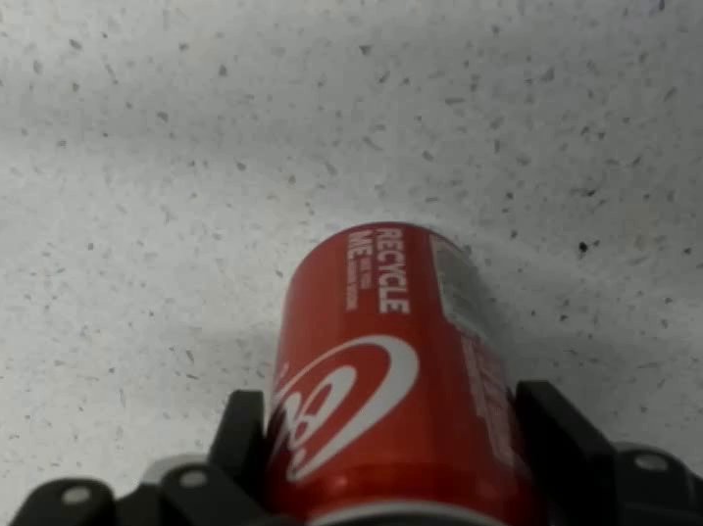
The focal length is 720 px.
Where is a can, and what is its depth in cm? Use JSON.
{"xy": [394, 461], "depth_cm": 12.5}
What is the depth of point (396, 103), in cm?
18.1
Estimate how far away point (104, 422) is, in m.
0.26
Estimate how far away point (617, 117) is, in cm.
17.4
